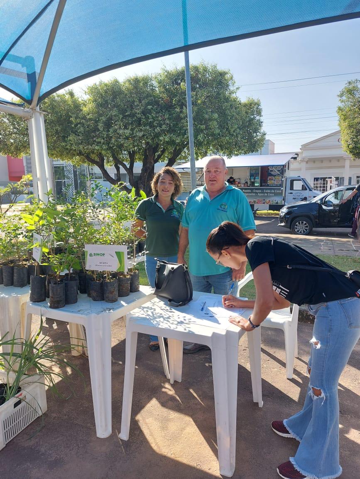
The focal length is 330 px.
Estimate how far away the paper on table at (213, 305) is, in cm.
209.0
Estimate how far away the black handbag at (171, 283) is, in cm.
216.2
